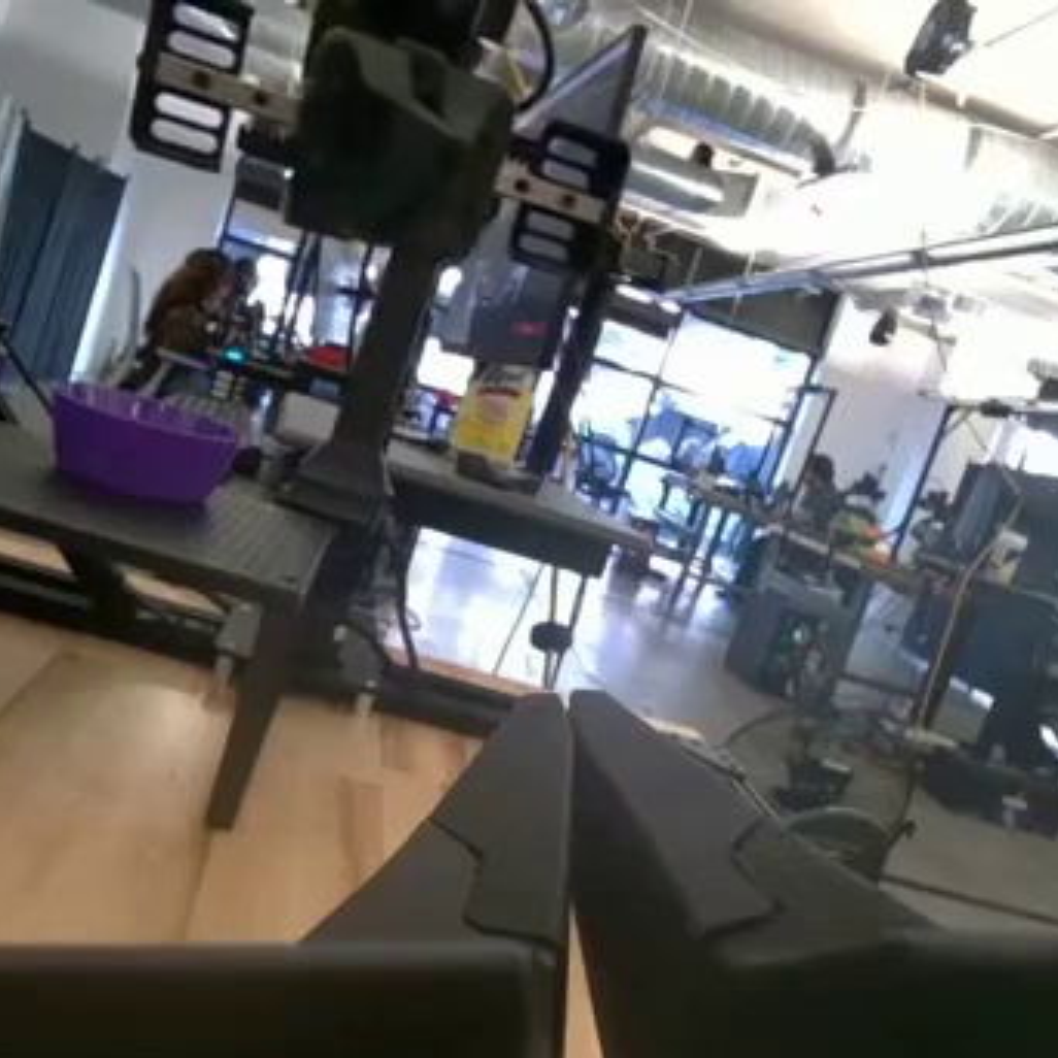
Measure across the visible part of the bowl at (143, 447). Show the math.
Physical size ≈ 10.0 cm
Opposite edges: (55, 423), (227, 472)
Size in pixels = √((227 − 55)² + (472 − 423)²) = 179 px
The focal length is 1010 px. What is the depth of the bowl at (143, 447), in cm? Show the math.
Depth = focal length × physical size ÷ size in pixels = 1010 × 10.0 ÷ 179 = 56.4 cm
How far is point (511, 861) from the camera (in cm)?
6.8
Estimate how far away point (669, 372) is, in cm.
454.9
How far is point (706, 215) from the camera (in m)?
4.55
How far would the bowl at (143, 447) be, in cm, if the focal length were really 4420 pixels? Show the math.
Depth = focal length × physical size ÷ size in pixels = 4420 × 10.0 ÷ 179 = 246.9 cm
